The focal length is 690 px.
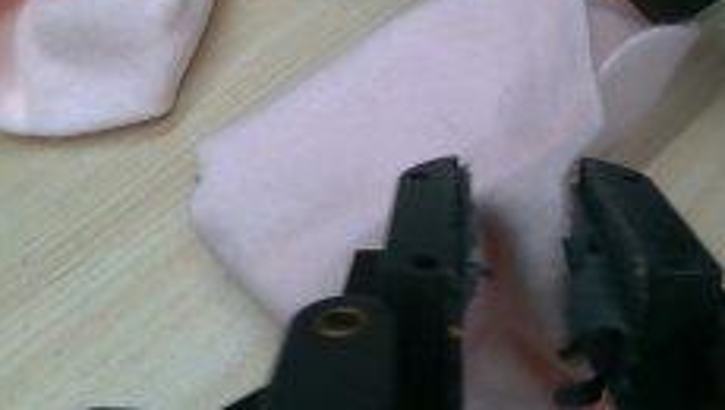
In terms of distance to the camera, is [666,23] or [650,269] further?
[666,23]

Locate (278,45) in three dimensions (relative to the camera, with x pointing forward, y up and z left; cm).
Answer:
(16.6, 3.8, 1.9)

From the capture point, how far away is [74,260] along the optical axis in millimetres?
151

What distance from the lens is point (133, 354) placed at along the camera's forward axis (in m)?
0.139

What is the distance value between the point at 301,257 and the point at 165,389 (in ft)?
0.151

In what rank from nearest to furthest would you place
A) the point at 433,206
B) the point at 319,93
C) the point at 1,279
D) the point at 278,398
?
1. the point at 278,398
2. the point at 433,206
3. the point at 319,93
4. the point at 1,279

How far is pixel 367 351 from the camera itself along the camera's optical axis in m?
0.066

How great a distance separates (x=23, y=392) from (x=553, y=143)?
4.32 inches

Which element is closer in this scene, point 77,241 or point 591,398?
point 591,398

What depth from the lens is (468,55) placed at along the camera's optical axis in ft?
0.421

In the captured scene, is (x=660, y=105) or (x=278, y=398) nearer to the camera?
(x=278, y=398)

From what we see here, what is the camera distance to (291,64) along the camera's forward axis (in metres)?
0.163

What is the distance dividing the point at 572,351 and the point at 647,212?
2.0 cm

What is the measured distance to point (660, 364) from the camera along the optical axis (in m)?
0.072

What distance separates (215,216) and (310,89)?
2.8 cm

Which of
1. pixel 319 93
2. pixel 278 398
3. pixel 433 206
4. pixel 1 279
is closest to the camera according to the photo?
pixel 278 398

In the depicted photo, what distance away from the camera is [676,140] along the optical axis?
0.136 meters

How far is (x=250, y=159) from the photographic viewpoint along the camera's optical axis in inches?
4.68

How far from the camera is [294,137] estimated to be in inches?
4.64

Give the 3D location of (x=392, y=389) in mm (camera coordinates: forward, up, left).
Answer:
(62, -16, -3)

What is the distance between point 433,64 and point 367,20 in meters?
0.044

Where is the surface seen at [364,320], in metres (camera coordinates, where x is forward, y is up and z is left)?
(0.071, -0.012, 0.000)
